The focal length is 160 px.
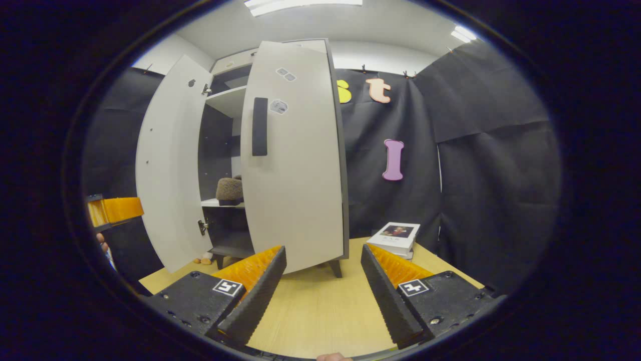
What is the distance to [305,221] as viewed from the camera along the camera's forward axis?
0.381 m

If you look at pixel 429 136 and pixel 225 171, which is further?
pixel 429 136

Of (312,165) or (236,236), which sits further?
(236,236)

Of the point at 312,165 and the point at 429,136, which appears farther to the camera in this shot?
the point at 429,136

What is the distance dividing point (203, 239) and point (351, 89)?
1.269 metres

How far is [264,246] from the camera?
0.325 meters

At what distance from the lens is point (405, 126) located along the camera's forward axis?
0.917 meters

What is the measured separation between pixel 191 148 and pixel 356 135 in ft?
2.835

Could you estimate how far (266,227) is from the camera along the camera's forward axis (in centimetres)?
33.2

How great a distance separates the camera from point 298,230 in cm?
37.2

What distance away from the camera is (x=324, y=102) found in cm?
40.9

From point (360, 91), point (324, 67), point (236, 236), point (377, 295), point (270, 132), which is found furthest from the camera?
point (360, 91)

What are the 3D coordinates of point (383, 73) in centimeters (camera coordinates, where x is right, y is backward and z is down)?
(49.1, -90.6, -100.0)

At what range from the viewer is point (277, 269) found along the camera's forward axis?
11.4cm

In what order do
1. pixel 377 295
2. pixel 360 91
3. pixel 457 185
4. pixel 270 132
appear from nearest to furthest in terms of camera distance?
pixel 377 295 → pixel 270 132 → pixel 457 185 → pixel 360 91

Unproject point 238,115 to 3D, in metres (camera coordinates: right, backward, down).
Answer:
(-0.425, -0.662, -0.396)

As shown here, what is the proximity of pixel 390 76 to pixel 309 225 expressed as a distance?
1.329 m

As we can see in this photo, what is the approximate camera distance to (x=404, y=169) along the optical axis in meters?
0.929

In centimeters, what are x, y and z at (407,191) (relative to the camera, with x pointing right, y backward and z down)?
(55.8, -93.9, 5.0)

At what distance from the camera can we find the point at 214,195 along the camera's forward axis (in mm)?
546

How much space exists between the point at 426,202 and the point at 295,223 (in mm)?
956

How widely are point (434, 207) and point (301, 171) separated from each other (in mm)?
1022

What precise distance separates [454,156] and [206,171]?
1.316 m
